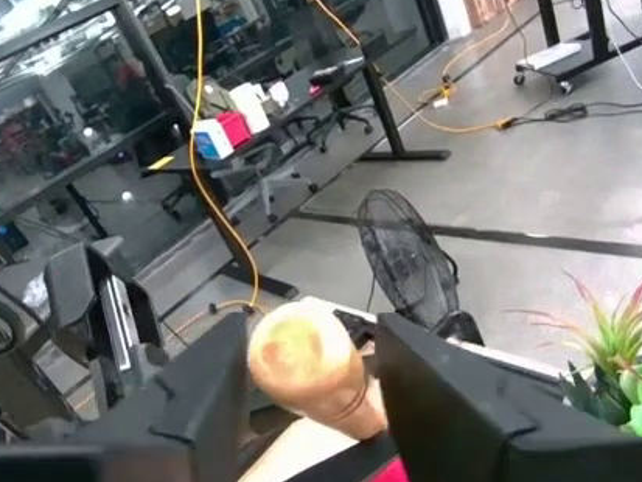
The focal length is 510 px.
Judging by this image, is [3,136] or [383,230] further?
[3,136]

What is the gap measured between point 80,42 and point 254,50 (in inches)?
56.46

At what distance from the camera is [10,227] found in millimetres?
3638

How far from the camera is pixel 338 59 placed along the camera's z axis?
305.4 cm

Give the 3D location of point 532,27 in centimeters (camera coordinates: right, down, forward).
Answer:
(192.9, -197.0, 484.4)

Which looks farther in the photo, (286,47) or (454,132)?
(286,47)

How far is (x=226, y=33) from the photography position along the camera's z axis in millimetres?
4234

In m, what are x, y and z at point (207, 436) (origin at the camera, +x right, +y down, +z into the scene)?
(-0.015, 0.025, 0.063)

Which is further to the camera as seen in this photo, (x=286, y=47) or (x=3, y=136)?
(x=286, y=47)

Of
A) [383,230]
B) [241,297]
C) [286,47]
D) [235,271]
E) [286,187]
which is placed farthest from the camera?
[286,47]

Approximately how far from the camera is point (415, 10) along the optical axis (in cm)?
542.9

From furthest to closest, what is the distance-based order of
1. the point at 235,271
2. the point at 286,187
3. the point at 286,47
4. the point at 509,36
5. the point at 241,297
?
the point at 509,36 > the point at 286,47 > the point at 286,187 > the point at 235,271 > the point at 241,297

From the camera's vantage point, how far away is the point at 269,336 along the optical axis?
0.266ft

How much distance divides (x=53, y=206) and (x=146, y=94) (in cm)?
121.1

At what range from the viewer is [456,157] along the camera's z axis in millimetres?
3372

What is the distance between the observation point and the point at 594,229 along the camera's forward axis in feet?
7.42

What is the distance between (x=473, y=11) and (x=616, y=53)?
2.19 m

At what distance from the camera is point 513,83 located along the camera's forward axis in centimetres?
399.4

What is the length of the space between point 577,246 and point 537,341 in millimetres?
582

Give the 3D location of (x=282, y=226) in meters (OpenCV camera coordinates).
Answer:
(-0.281, -0.103, 3.527)

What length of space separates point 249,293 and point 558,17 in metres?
3.32

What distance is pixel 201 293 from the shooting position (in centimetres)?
314.6

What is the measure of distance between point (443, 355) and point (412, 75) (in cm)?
545.3
